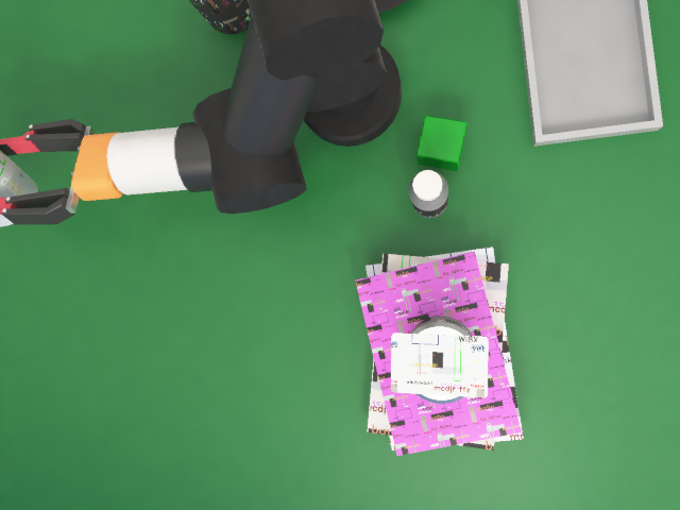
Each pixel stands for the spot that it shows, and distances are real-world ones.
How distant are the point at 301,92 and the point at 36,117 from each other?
493 mm

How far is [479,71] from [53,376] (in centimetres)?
69.4

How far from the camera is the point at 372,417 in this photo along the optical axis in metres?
0.64

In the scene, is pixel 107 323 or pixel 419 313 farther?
pixel 107 323

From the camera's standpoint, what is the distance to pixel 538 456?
0.64 metres

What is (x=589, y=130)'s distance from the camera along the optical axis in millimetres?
635

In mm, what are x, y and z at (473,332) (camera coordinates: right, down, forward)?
(145, 84, 604)

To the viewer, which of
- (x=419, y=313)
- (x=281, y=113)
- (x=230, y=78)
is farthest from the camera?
(x=230, y=78)

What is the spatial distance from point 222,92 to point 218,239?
223 mm

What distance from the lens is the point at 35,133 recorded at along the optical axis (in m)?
0.66

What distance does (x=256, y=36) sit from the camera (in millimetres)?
466

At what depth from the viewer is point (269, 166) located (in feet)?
1.84

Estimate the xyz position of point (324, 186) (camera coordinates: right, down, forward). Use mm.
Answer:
(-20, -87, 708)

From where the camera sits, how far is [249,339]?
0.72 m

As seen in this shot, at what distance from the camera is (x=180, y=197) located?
74.4 centimetres

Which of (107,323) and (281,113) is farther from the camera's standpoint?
(107,323)

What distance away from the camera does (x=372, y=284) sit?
0.63m

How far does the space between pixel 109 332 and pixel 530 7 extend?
680mm

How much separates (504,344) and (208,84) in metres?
0.50

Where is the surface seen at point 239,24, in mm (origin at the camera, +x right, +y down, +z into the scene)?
(-130, -297, 716)

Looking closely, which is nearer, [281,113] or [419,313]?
[281,113]

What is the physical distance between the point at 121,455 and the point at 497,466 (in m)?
0.48

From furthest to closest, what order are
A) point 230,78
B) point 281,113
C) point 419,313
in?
point 230,78, point 419,313, point 281,113
